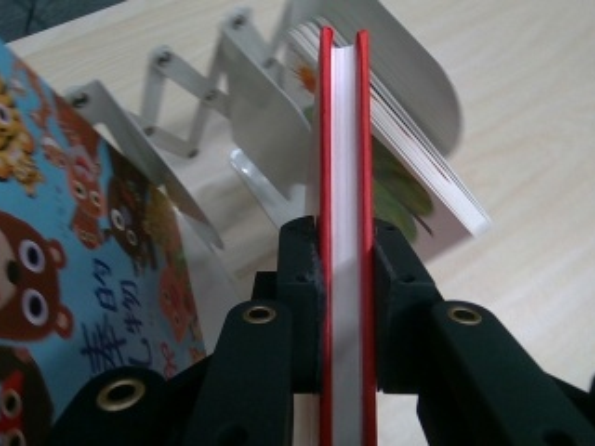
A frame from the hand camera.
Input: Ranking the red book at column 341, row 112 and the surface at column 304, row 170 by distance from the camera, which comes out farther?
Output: the surface at column 304, row 170
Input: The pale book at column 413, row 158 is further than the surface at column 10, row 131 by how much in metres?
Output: ~0.091 m
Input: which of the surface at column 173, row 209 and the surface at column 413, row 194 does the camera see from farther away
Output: the surface at column 173, row 209
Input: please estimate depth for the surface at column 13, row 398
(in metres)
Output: ~0.112 m
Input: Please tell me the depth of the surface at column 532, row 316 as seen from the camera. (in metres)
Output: ~0.348 m
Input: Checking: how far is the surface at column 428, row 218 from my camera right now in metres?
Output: ~0.257 m
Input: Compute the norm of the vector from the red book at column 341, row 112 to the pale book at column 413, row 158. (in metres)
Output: ~0.145 m
